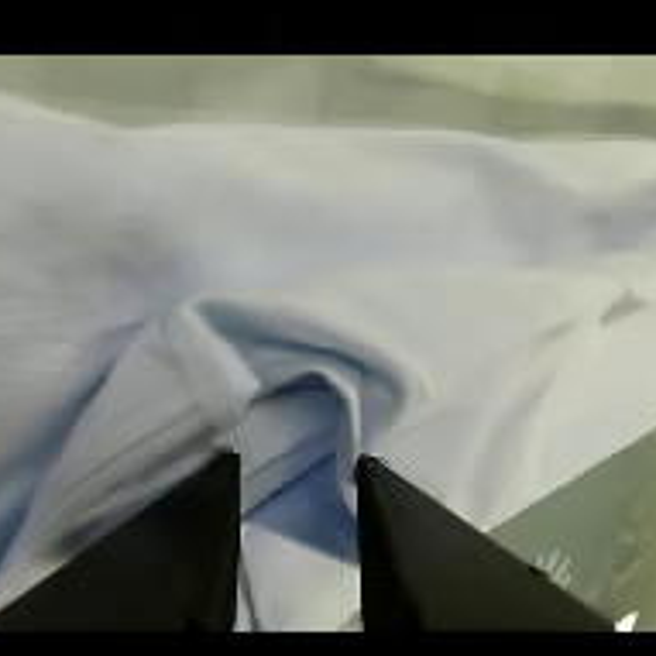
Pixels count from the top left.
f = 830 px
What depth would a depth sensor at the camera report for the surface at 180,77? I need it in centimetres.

18.3 cm

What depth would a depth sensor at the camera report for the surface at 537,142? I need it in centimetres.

29.6 cm

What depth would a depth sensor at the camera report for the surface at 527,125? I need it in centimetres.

28.8 cm

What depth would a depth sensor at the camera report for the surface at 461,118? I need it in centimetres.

26.1 cm

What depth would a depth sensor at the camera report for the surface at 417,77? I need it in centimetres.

24.0 cm

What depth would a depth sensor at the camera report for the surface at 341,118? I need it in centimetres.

22.4 cm

